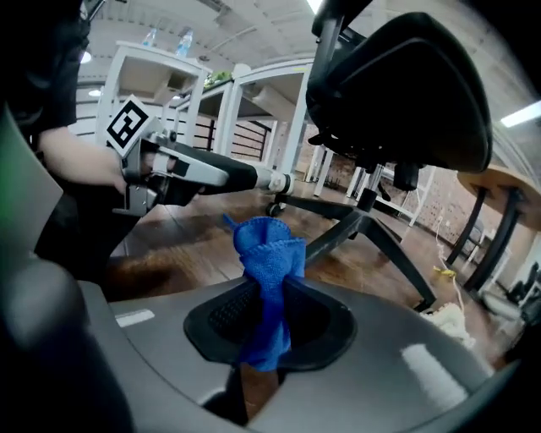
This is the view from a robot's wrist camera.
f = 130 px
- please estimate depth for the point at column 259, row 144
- 2856 millimeters or so.
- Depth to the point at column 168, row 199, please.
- Roughly 182 millimeters.
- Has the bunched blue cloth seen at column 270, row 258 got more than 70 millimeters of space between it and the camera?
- yes
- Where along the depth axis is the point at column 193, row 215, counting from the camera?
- The depth is 423 millimeters.
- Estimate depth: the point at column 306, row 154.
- Close to 2594 millimeters.
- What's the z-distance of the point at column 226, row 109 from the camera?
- 696 millimeters or so.
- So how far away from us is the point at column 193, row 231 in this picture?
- 348 millimeters from the camera.
